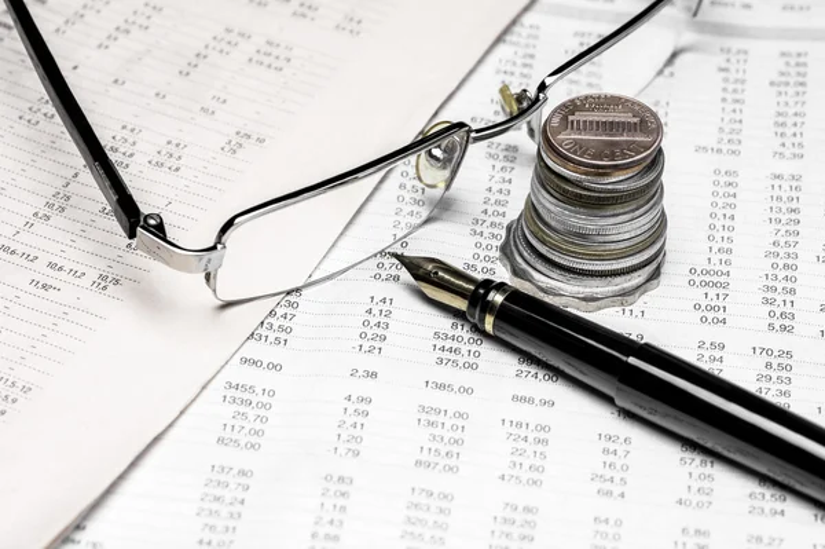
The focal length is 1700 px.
**Question:** I want to know how far the eyeglass nose pad located at (437, 160) is from the camera. Give it in cm. A rough figure will do. Digits only.
**Answer:** 30

**Question:** I want to know how far the eyeglass hinge located at (173, 252) is from the camera. Give it in cm. A rough figure will do. Digits only.
**Answer:** 27

**Question:** I want to know how far the pen nib located at (439, 280) is from the camera. Give it in cm. A rough figure will do. Digits only.
**Answer:** 27

**Question:** I want to know how far the surface at (415, 87) is from the camera. Give it in cm. A rough figure will do. Digits only.
**Answer:** 32

**Question:** I want to know how far the surface at (266, 418) is from the camera. Give it in cm. A rough figure will do. Digits only.
**Answer:** 26

**Question:** I want to know how far the surface at (366, 55) is from the camera. Give it in cm. A rough figure will do. Digits only.
**Answer:** 33

**Question:** Is the surface at (798, 138) more distant from the camera than 42 cm? (Y/N)
**Answer:** N

